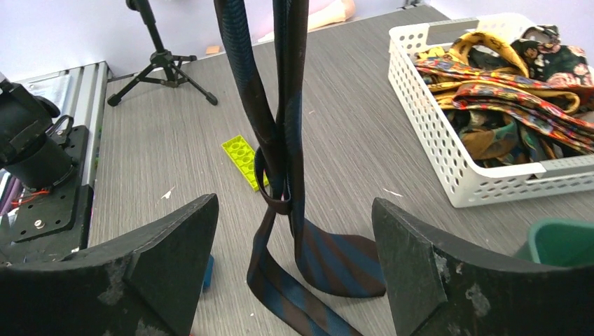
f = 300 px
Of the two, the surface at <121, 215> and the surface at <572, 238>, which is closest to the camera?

The surface at <572, 238>.

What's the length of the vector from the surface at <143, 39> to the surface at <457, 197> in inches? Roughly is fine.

26 in.

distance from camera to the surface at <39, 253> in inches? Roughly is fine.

14 in.

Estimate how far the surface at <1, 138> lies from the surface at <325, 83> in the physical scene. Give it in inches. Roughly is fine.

17 in.

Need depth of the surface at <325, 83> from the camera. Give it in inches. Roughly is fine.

21 in.

